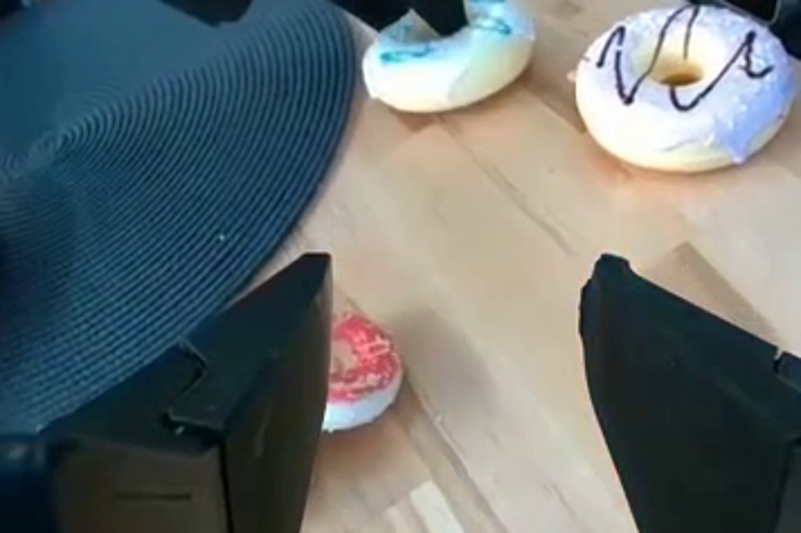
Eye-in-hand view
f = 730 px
Does the robot need to move its hand up or down, as its camera sees things, to point at the tiny pink donut?
Options: up | down
Answer: down
Is the tiny pink donut rightward of where the gripper currently is?
Options: No | Yes
Answer: No
How far in the gripper's pointing direction does the tiny pink donut lie beyond the fingertips?
Options: 11.6 cm | 19.3 cm | 6.9 cm
Answer: 11.6 cm
